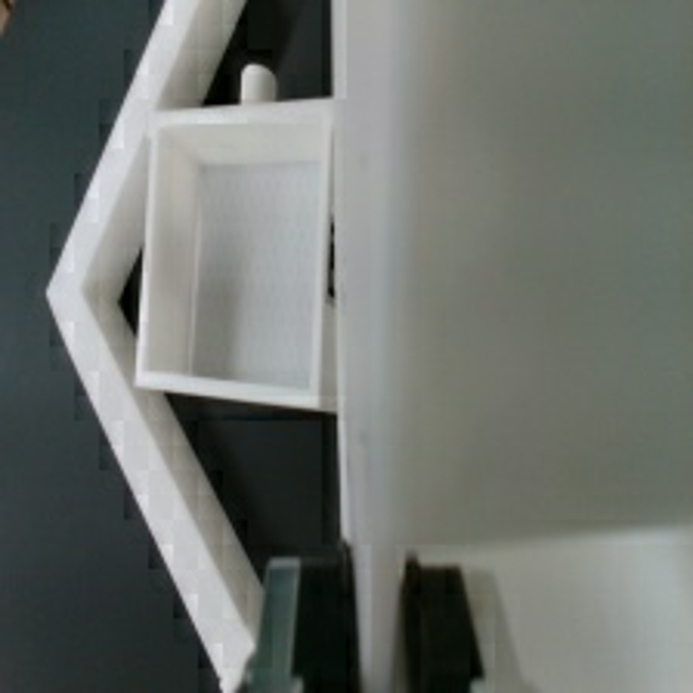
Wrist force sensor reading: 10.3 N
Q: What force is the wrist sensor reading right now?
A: The wrist force sensor is reading 10.3 N.
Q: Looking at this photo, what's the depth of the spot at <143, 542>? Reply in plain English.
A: The depth is 0.294 m.
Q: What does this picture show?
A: It shows a small white box beside a V-shaped white frame and a big pale surface, with the gripper's dark fingers at the bottom edge.
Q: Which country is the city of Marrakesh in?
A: Morocco
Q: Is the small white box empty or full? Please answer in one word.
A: Empty
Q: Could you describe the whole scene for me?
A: A small white open-topped box sits between an angled white frame and a large, smooth pale surface. The background on the left is dark, and dark gripper fingers show at the bottom. The picture is a little blurry.
